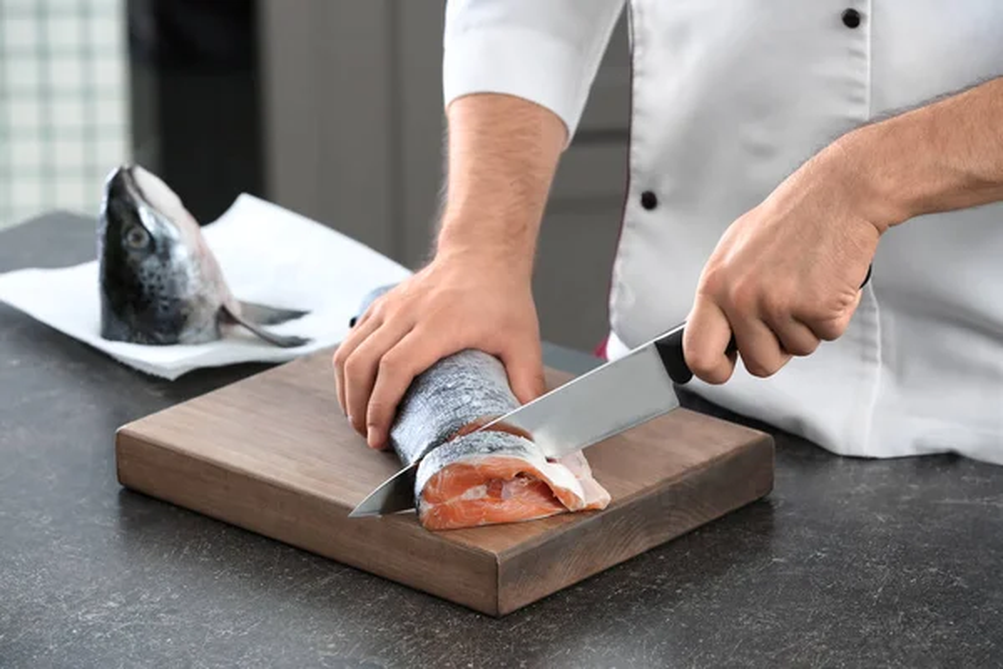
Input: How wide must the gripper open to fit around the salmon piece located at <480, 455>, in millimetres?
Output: Probably around 84 millimetres.
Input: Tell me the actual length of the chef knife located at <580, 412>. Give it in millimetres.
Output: Probably 308 millimetres.
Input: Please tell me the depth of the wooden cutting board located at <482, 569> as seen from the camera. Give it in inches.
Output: Roughly 52.0 inches from the viewpoint.
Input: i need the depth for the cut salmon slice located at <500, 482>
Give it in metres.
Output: Estimated at 1.357 metres.
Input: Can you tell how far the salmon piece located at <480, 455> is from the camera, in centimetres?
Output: That's 135.6 centimetres.
